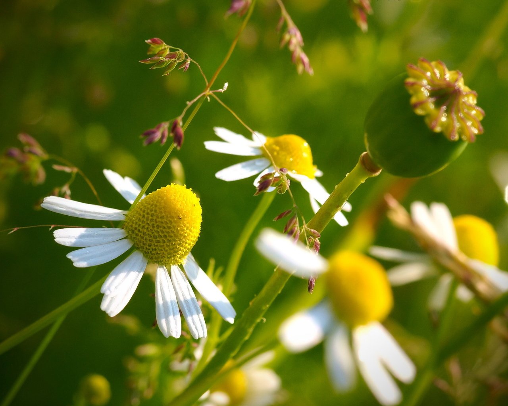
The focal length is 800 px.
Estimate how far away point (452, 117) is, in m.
0.077
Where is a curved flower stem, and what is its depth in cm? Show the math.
Location: (233, 272)
Edge pixels: (195, 374), (265, 193)
Size in the image = √((265 − 195)² + (374 − 193)²) = 194 px
Physical size ≈ 2.3 cm
Depth = focal length × physical size ÷ size in the image = 800 × 2.3 ÷ 194 = 9.5 cm
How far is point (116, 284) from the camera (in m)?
0.080
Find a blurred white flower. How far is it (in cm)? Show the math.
Location: (282, 158)
Edge pixels: (206, 141), (350, 204)
Size in the image = √((350 − 206)² + (204 − 141)²) = 157 px
Physical size ≈ 2.1 cm
Depth = focal length × physical size ÷ size in the image = 800 × 2.1 ÷ 157 = 10.7 cm
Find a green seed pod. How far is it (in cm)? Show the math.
Location: (416, 131)
Edge pixels: (376, 163), (462, 82)
Size in the image = √((462 − 376)² + (163 − 82)²) = 118 px
Physical size ≈ 1.1 cm
Depth = focal length × physical size ÷ size in the image = 800 × 1.1 ÷ 118 = 7.5 cm
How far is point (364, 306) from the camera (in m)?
0.112
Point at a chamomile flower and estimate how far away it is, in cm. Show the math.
Location: (150, 244)
Edge pixels: (48, 197), (232, 322)
Size in the image = √((232 − 48)² + (322 − 197)²) = 222 px
Physical size ≈ 2.4 cm
Depth = focal length × physical size ÷ size in the image = 800 × 2.4 ÷ 222 = 8.6 cm
